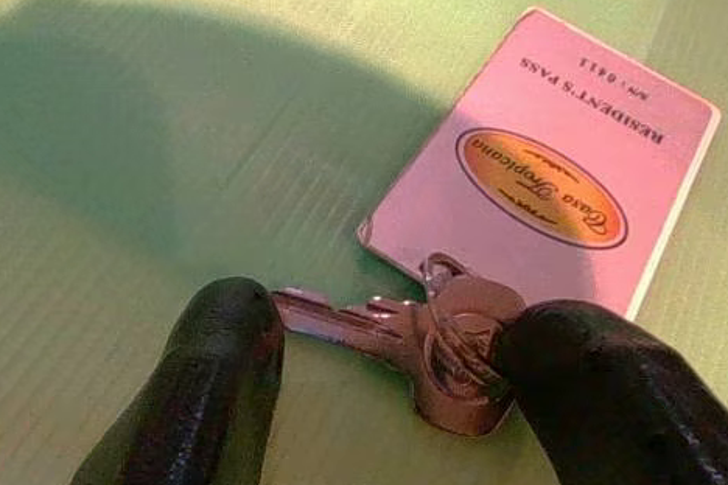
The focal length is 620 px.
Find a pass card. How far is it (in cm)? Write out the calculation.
Pixel: (543, 182)
Endpoints: (443, 123), (663, 245)
Span in pixels = sqrt((663 - 443)^2 + (245 - 123)^2) = 252 px
Actual span ≈ 5.2 cm
Distance from the camera = focal length * actual span / span in pixels = 620 * 5.2 / 252 = 12.8 cm
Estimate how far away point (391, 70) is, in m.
0.136
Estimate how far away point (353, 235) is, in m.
0.117
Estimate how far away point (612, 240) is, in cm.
12.3
